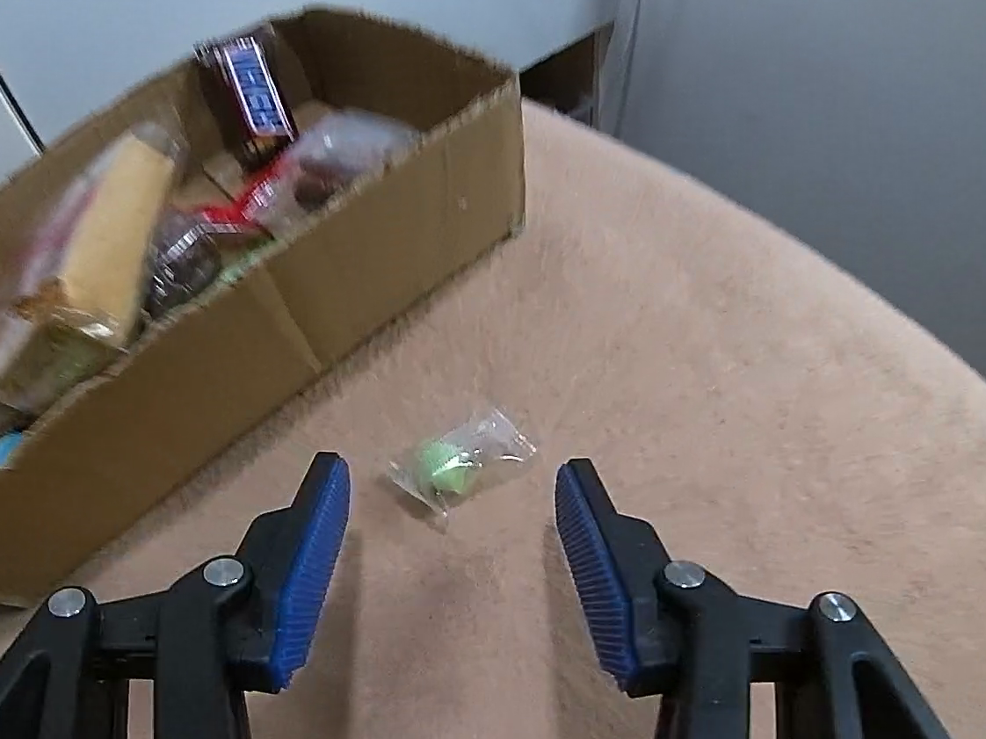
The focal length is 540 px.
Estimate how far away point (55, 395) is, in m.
0.148
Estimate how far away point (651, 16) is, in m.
0.553
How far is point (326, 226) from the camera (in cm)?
13.6
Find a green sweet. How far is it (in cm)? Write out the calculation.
Location: (461, 467)
Edges: (408, 496), (515, 426)
Size in the image = √((515 - 408)² + (496 - 426)²) = 128 px
Actual size ≈ 3.8 cm
Depth = focal length · actual size / size in the image = 540 · 3.8 / 128 = 16.0 cm
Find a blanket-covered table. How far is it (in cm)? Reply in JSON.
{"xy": [750, 392], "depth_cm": 15.4}
